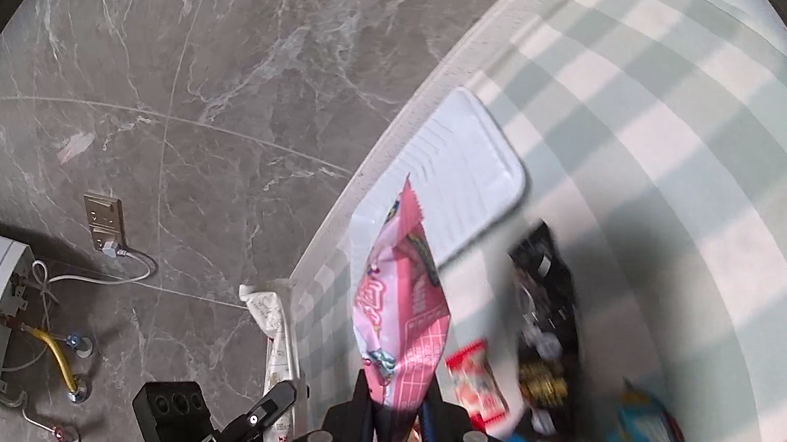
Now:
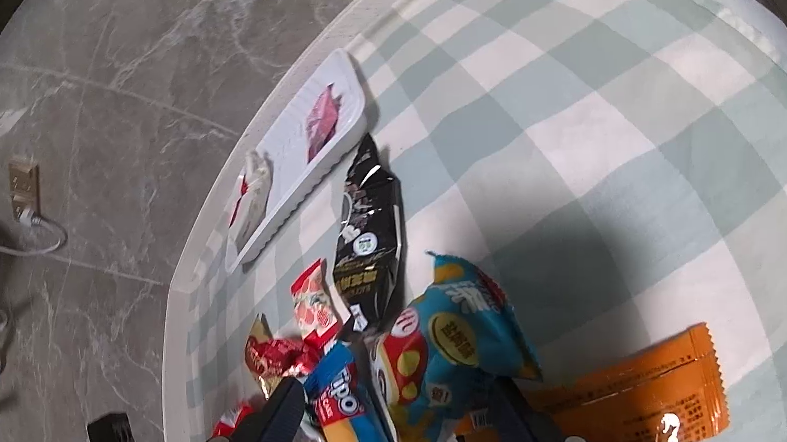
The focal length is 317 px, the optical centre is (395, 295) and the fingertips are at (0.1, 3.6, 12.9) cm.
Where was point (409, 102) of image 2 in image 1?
[566, 174]
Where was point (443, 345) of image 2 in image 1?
out of view
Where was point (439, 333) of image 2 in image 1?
out of view
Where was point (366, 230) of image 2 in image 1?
[548, 332]
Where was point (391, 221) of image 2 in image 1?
[572, 324]
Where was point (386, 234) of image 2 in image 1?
[570, 340]
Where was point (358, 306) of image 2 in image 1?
[547, 415]
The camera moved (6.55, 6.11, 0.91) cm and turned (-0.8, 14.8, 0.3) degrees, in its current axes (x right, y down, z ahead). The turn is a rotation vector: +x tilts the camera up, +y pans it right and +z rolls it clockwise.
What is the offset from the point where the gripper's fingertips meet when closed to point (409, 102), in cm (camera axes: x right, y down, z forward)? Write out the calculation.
Match in image 1: (566, 174)
Lens distortion: too large to triangulate
Estimated depth ≈ 22.6 cm
Right of the camera ≈ 1.2 cm
Down from the camera ≈ -16.0 cm
Offset = (right, down, depth) - fingertips = (1.2, -16.0, 22.6) - (0.1, 3.6, 12.9) = (1.1, -19.6, 9.7) cm
If I closed now, would that point be between the fingertips? no
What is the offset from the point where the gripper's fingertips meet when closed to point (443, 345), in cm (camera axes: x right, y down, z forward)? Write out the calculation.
Match in image 1: out of view, so can't triangulate
Estimated depth ≈ 11.0 cm
Right of the camera = (x - centre x) × depth / focal length = (443 - 395) × 11.0 / 317 = 1.7 cm
Down from the camera = (y - centre y) × depth / focal length = (345 - 295) × 11.0 / 317 = 1.7 cm
Offset = (right, down, depth) - fingertips = (1.7, 1.7, 11.0) - (0.1, 3.6, 12.9) = (1.6, -1.9, -1.9) cm
If I closed now, would that point be between the fingertips? no
